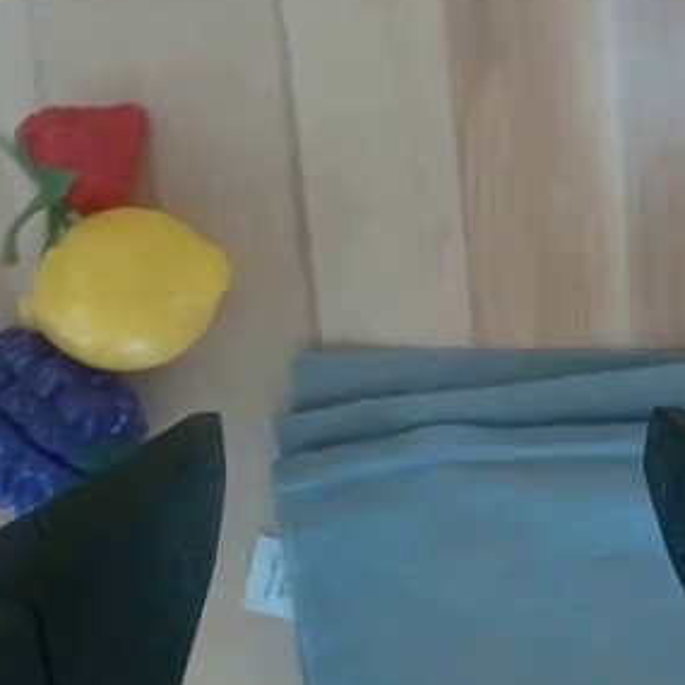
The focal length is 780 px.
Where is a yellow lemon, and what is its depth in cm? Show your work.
Pixel: (133, 277)
Edges: (48, 250), (205, 328)
Size in the image = √((205 - 48)² + (328 - 250)²) = 175 px
Real size ≈ 4.5 cm
Depth = focal length × real size / size in the image = 780 × 4.5 / 175 = 20.1 cm
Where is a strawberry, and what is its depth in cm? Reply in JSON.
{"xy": [80, 145], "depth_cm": 20.2}
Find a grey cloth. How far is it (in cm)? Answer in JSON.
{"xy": [496, 616], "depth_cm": 22.3}
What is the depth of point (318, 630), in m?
0.226
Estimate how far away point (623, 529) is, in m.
0.213
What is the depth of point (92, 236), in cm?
19.8
